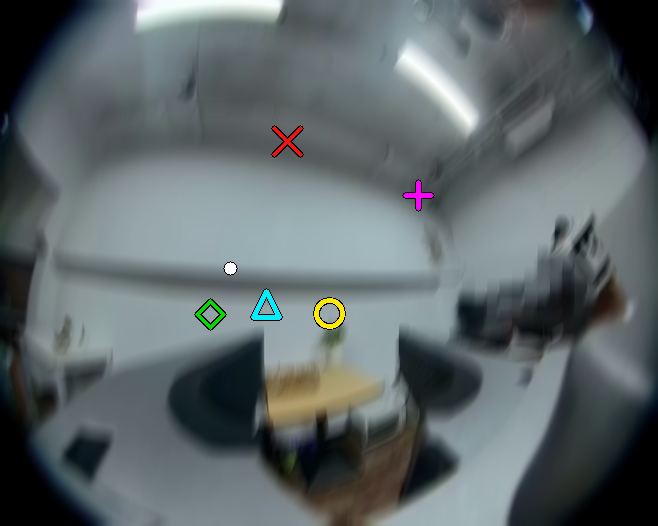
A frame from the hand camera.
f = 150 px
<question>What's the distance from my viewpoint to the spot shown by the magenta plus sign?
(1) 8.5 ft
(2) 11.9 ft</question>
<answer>(1)</answer>
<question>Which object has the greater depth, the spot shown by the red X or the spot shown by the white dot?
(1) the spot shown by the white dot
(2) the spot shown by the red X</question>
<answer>(2)</answer>
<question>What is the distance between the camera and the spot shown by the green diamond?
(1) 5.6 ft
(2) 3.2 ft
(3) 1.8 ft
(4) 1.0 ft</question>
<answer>(2)</answer>
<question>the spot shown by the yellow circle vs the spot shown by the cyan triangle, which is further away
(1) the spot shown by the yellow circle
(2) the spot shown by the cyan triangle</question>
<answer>(1)</answer>
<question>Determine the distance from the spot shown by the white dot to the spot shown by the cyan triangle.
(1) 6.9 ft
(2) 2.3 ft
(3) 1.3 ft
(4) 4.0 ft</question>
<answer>(3)</answer>
